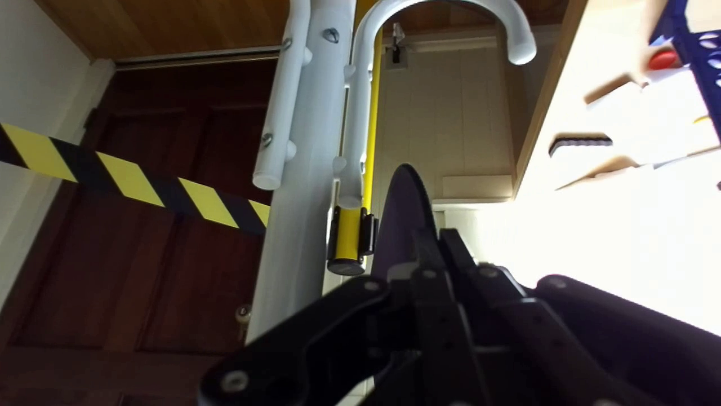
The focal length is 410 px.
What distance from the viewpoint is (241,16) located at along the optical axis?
151.2cm

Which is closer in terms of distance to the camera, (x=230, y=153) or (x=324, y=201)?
(x=324, y=201)

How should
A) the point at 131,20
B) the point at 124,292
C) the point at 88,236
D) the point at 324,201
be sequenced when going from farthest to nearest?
the point at 131,20, the point at 88,236, the point at 124,292, the point at 324,201

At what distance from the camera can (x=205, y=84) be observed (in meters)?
1.594

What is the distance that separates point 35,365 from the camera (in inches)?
46.22

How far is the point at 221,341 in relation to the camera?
110.0cm

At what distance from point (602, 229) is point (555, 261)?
0.146 meters

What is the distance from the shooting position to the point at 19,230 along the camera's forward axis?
4.530ft

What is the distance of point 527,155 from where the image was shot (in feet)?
2.878

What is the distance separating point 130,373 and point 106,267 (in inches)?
14.12

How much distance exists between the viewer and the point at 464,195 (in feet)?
3.686

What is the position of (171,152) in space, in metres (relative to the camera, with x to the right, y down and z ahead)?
(-0.683, -0.189, 1.472)

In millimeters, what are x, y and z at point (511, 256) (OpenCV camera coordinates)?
(377, 131, 1056)

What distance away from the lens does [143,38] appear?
1.628 m

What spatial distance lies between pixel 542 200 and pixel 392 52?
0.721 metres

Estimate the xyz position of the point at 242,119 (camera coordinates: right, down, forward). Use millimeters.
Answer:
(-432, -308, 1475)

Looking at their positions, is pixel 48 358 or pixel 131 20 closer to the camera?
pixel 48 358

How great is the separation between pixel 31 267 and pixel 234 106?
83.6 centimetres

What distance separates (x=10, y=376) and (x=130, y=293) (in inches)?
15.12

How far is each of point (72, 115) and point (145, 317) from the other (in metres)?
0.948

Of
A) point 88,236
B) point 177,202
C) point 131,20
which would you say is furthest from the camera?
point 131,20

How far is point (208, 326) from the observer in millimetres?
1128
